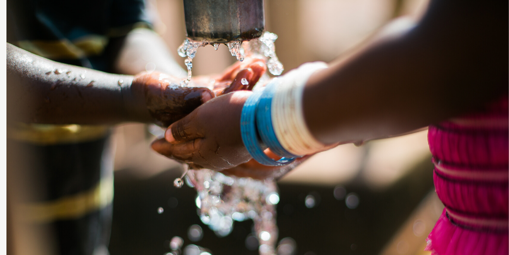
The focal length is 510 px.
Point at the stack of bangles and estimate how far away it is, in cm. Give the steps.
Position in the image: (280, 119)
Edges: (264, 164), (301, 65)
Size in the image = √((301 - 264)² + (164 - 65)²) = 106 px
Physical size ≈ 6.6 cm
Distance = focal length × physical size / size in the image = 510 × 6.6 / 106 = 31.8 cm
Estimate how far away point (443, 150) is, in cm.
30.6
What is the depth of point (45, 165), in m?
0.442
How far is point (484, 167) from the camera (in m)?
0.292
